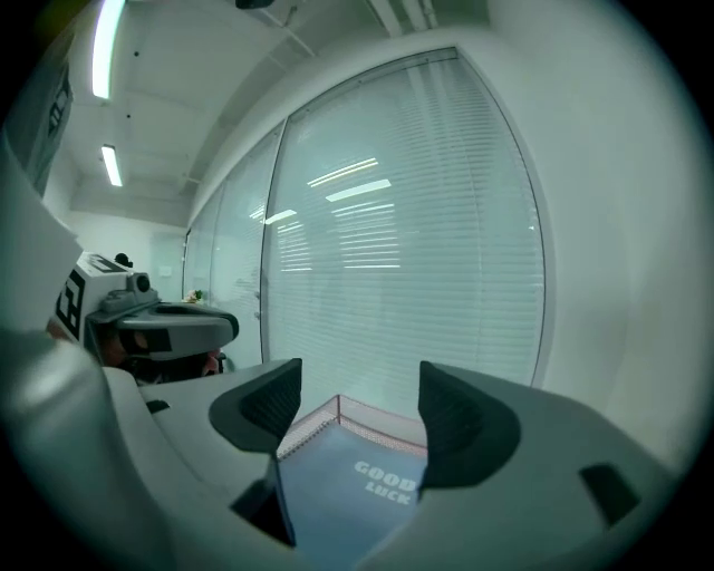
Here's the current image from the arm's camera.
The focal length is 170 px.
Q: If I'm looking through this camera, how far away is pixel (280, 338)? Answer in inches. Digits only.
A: 28.6
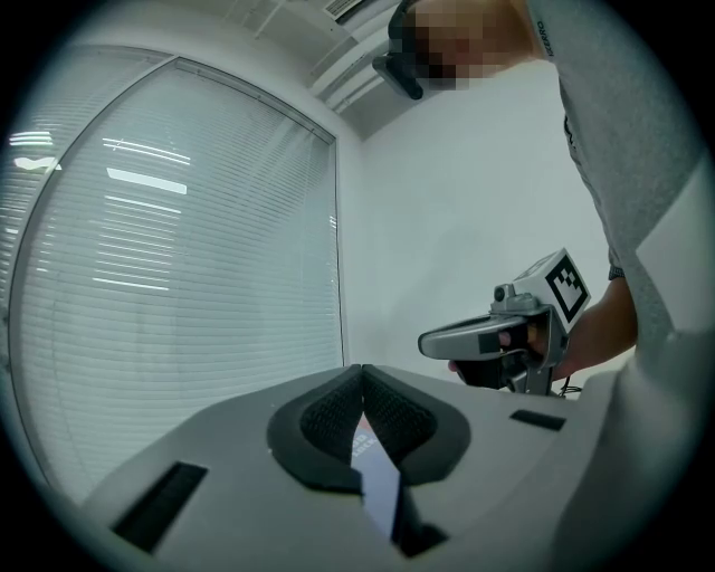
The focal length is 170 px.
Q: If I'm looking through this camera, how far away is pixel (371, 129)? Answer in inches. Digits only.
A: 48.6
